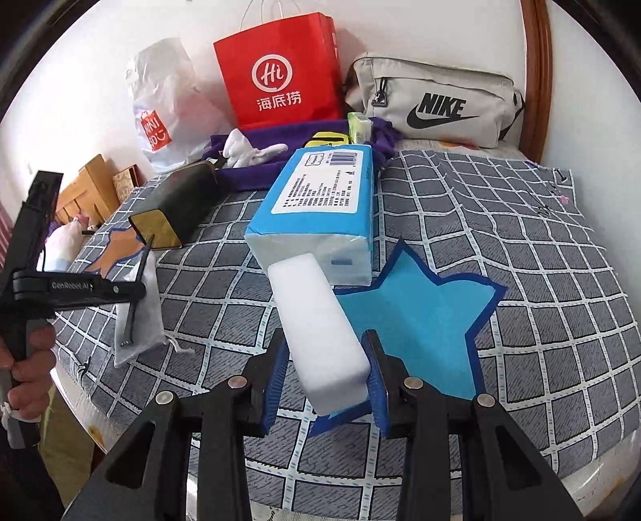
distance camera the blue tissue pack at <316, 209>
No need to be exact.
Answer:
0.17 m
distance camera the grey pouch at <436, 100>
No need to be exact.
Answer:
0.33 m
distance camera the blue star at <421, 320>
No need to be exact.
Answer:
0.16 m
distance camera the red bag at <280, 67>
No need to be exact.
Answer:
0.35 m
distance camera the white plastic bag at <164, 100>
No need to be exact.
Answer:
0.33 m
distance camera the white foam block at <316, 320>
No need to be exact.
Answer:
0.11 m
